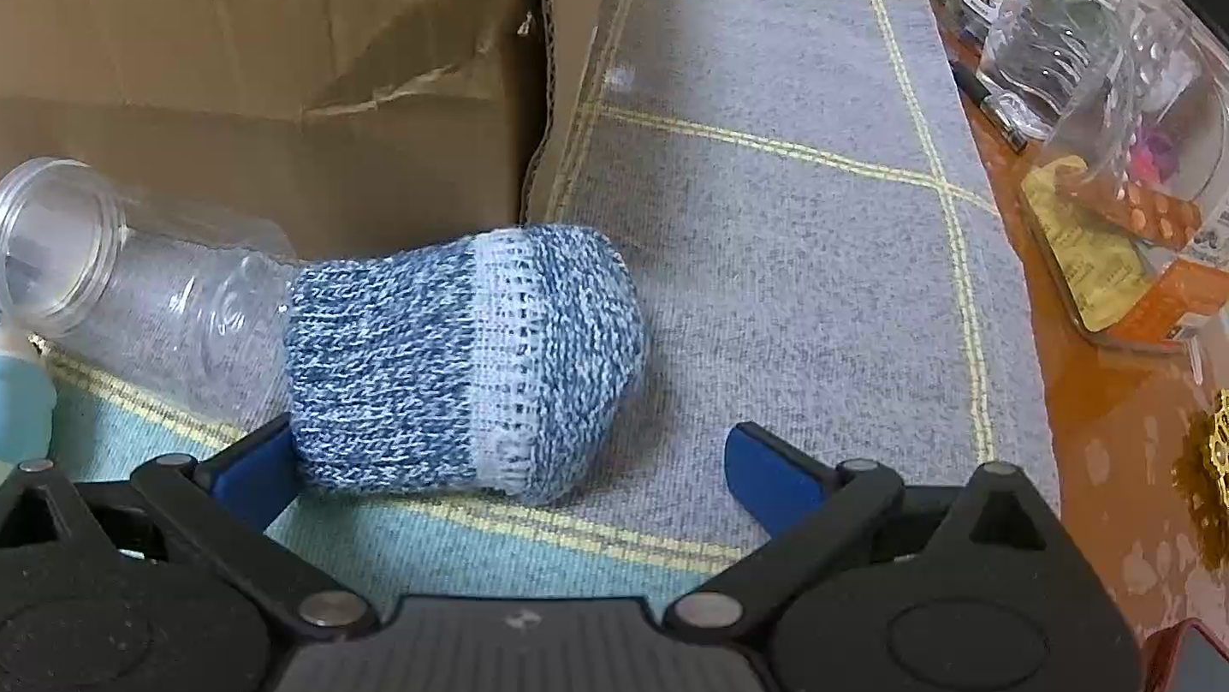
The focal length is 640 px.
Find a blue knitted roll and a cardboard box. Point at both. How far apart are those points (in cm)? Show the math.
Blue knitted roll: at (470, 363), depth ≈ 12.1 cm
Cardboard box: at (365, 92), depth ≈ 11.6 cm
Offset in the image plane ≈ 5.5 cm
Depth offset = 12.1 − 11.6 = 0.5 cm
Straight-line distance = √(offset in the image plane² + depth offset²) = √(5.5² + 0.5²) = 5.5 cm
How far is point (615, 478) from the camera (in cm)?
14.6
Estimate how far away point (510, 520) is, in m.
0.14
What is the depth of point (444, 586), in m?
0.13
